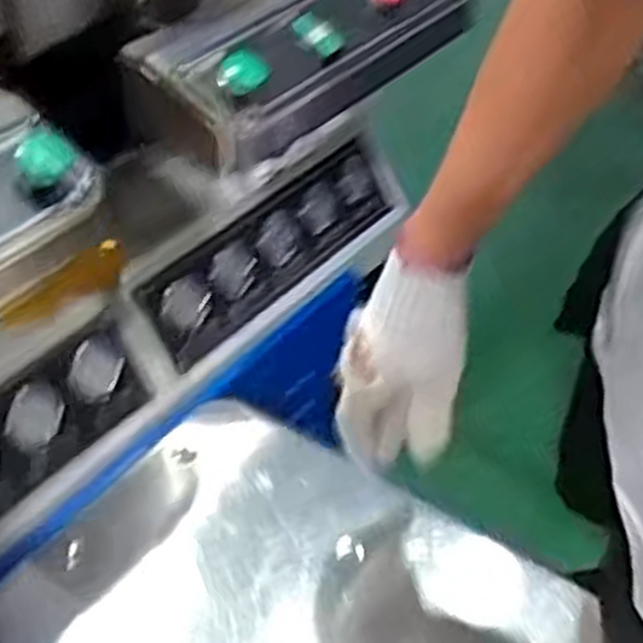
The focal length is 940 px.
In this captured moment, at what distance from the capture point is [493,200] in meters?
0.580

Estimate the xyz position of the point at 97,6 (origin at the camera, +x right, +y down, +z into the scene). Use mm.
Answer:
(-215, -303, 877)

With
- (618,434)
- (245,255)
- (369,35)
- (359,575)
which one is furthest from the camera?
(245,255)

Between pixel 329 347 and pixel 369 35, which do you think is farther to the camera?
pixel 329 347

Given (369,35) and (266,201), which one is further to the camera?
(266,201)

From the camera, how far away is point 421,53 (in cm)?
102.0

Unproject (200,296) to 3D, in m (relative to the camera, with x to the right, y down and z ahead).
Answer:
(-0.134, -0.028, 1.035)

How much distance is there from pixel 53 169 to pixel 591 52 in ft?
1.276

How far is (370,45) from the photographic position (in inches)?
37.33

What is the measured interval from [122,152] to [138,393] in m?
0.310

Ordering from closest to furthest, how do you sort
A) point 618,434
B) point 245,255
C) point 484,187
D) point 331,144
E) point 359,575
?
point 484,187 → point 618,434 → point 359,575 → point 245,255 → point 331,144

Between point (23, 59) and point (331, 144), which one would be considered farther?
point (331, 144)

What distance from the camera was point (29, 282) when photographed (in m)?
0.689

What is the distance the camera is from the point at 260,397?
1126mm

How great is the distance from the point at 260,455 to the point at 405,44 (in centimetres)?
45.8

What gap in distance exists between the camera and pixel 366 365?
0.632 m

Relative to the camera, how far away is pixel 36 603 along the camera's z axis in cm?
71.9

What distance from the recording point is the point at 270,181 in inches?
44.18

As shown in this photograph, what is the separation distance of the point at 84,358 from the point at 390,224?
495 millimetres

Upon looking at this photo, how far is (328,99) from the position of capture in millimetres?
909

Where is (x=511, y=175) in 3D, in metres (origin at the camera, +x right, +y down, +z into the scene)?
(0.113, -0.087, 0.573)

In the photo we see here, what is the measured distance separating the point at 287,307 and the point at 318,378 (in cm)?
11.3

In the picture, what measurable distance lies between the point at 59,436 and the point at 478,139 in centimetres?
52.7
